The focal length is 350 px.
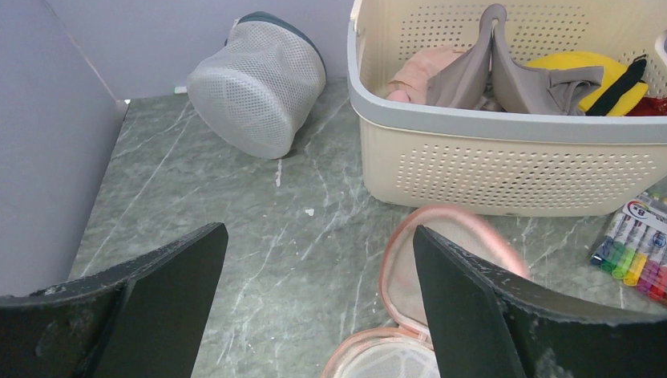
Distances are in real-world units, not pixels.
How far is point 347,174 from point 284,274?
170 millimetres

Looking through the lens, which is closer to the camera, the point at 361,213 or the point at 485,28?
the point at 485,28

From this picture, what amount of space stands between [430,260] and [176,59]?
0.606 meters

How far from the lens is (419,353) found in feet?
1.169

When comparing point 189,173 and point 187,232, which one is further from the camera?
point 189,173

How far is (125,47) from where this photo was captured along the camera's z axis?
22.25 inches

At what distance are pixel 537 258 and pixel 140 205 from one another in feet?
1.785

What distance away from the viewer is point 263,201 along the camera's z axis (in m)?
0.493

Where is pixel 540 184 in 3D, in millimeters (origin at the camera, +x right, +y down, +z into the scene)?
(226, -4, 374)

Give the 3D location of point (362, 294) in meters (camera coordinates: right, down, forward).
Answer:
(0.035, 0.126, 0.412)

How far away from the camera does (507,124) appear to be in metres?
0.295

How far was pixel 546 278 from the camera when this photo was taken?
407 mm

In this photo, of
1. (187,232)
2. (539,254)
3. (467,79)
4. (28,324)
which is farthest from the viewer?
(187,232)

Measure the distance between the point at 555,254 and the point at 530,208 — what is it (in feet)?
0.217

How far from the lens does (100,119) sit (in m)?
0.589

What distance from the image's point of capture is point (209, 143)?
56.1 cm

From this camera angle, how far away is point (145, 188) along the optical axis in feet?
1.711

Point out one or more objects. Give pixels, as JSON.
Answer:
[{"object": "lid", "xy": [412, 270]}]
